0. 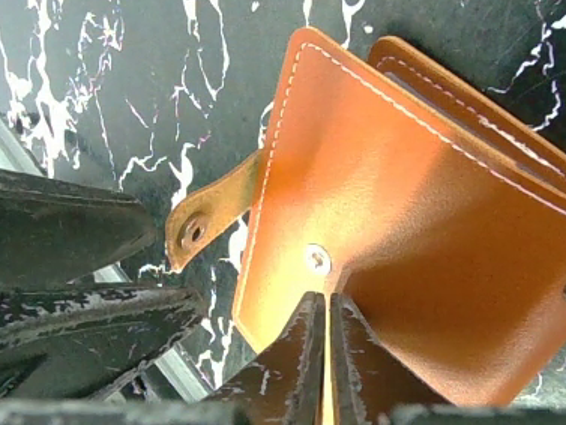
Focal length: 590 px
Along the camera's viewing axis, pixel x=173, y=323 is 118 millimeters out.
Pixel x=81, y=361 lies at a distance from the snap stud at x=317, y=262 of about 60 millimeters.
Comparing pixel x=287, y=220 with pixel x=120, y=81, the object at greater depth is pixel x=120, y=81.
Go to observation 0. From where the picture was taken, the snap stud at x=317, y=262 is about 146 millimeters away.
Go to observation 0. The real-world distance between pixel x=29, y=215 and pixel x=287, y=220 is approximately 60 millimeters.
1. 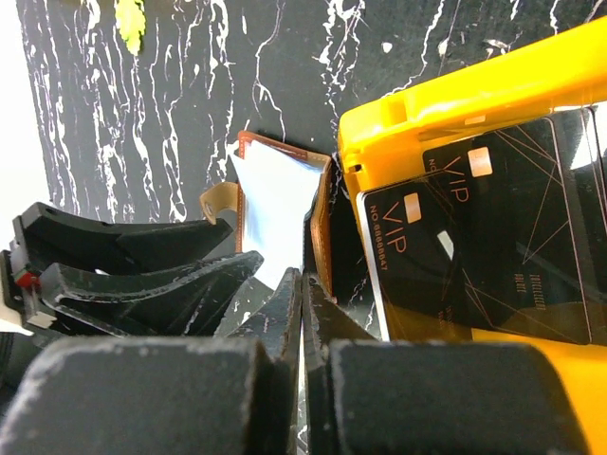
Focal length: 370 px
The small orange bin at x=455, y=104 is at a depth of 83 millimeters.
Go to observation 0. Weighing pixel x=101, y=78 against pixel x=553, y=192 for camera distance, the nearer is pixel x=553, y=192.
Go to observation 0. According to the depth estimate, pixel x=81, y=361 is 108 millimeters from the camera.
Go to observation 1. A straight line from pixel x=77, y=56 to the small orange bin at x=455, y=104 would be 451 millimeters long.
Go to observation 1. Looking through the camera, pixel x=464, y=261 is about 163 millimeters away.
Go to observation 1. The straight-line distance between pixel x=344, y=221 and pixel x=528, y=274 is 97 millimeters.
